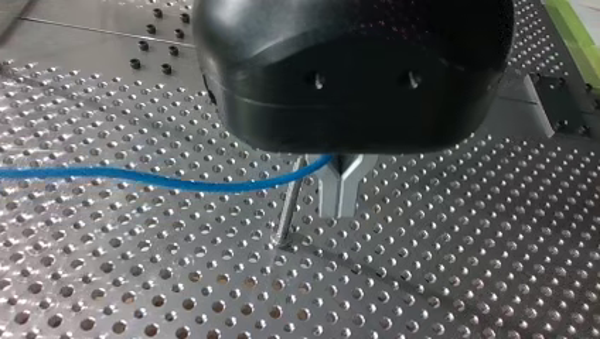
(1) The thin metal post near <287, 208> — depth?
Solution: I'd say 11.9 inches.
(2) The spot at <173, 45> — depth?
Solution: I'd say 18.0 inches.
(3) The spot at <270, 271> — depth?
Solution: I'd say 12.6 inches.
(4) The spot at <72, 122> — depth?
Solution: I'd say 14.8 inches.
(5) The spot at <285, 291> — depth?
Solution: I'd say 12.3 inches.
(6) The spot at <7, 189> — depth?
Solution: I'd say 12.7 inches.
